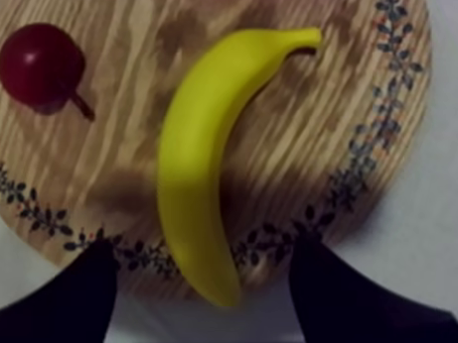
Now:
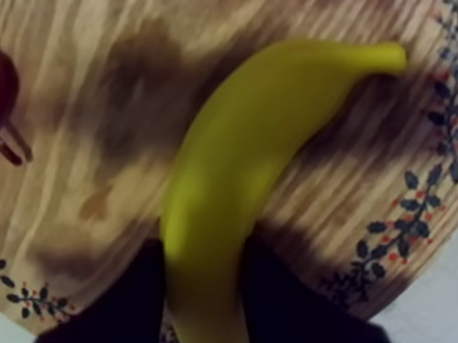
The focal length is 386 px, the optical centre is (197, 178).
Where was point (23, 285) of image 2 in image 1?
[81, 231]
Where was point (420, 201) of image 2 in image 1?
[387, 106]
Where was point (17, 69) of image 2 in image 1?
[84, 54]
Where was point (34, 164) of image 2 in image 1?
[96, 123]
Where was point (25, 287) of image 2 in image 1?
[82, 232]
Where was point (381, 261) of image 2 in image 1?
[370, 155]
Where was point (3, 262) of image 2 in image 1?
[63, 212]
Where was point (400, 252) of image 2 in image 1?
[383, 146]
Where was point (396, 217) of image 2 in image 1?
[373, 119]
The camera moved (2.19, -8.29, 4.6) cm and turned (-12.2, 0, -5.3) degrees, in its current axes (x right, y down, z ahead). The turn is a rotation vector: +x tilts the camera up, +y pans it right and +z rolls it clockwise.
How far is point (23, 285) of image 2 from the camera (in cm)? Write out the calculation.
Same point in image 1: (81, 231)
Lens distortion: too large to triangulate
Depth by eye ≈ 18.7 cm
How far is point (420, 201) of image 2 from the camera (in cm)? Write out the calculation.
Same point in image 1: (387, 106)
Lens distortion: too large to triangulate
Depth by eye ≈ 14.1 cm
